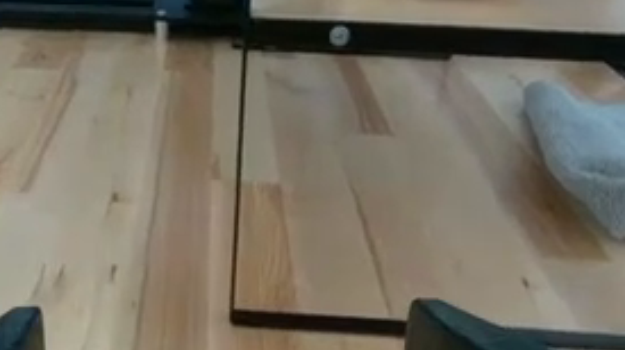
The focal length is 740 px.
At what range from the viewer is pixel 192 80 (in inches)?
24.88

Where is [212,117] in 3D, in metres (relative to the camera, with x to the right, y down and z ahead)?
(-0.079, -0.045, 0.572)

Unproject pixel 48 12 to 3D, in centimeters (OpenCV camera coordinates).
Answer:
(-26.5, -16.5, 71.3)

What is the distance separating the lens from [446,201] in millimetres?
494

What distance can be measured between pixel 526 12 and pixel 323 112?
28.1 centimetres

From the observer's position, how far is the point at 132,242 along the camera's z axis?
404 millimetres

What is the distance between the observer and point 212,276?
1.275 ft

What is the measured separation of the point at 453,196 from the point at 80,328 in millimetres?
265

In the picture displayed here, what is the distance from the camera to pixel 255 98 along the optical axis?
1.997 ft

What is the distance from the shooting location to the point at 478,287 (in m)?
0.413

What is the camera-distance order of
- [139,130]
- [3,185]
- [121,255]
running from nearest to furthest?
[121,255] → [3,185] → [139,130]

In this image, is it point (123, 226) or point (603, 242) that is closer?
point (123, 226)

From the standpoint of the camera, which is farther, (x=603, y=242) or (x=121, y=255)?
(x=603, y=242)

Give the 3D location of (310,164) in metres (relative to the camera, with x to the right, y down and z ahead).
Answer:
(-0.004, -0.007, 0.518)

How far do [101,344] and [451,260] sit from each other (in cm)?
20.3

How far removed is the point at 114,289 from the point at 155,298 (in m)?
0.022

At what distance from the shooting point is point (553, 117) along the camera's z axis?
0.585 metres

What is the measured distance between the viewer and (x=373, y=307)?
38.3 centimetres

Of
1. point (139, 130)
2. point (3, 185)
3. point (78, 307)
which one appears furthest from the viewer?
point (139, 130)

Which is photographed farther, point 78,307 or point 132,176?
point 132,176

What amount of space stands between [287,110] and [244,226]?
18.2 centimetres

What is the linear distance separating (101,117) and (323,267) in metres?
0.237

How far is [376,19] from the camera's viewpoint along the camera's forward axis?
303mm
